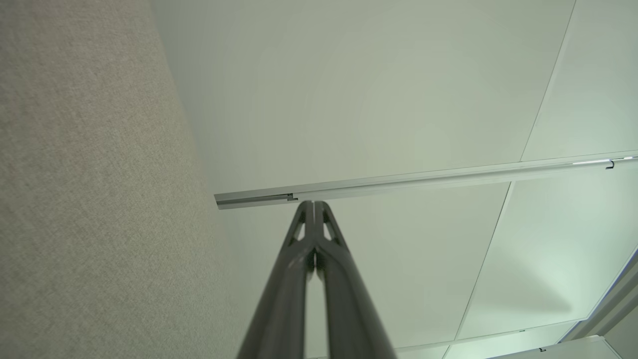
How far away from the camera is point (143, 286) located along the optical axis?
21.9 cm

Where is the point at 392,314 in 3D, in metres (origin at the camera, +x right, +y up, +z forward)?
(0.355, -0.596, 1.165)

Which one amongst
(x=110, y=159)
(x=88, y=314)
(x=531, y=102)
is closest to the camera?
(x=88, y=314)

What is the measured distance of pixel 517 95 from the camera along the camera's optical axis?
2.185 feet

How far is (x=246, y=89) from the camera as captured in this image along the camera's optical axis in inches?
24.13

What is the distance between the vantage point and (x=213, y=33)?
54.4 centimetres

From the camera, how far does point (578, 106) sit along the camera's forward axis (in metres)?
0.69

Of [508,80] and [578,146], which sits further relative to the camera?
[578,146]

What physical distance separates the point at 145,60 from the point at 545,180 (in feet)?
3.74

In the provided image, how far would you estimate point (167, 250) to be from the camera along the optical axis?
0.866 feet

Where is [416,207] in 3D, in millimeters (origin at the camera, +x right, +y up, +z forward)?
(342, -56, 848)

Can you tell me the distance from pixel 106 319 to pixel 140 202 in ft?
0.33

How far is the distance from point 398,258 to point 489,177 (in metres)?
0.44

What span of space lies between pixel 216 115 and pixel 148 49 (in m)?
0.35

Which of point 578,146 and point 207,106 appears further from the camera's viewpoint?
point 578,146

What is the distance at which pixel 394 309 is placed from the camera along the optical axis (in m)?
1.15

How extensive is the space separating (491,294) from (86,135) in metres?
1.49

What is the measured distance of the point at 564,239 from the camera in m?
0.98

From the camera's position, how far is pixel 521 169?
2.589 feet

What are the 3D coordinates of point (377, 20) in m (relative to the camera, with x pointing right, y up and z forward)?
(0.136, 0.396, 0.555)

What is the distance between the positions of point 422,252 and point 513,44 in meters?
0.72

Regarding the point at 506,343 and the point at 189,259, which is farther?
the point at 506,343

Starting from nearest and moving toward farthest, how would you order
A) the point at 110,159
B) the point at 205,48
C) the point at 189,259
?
the point at 110,159 → the point at 189,259 → the point at 205,48
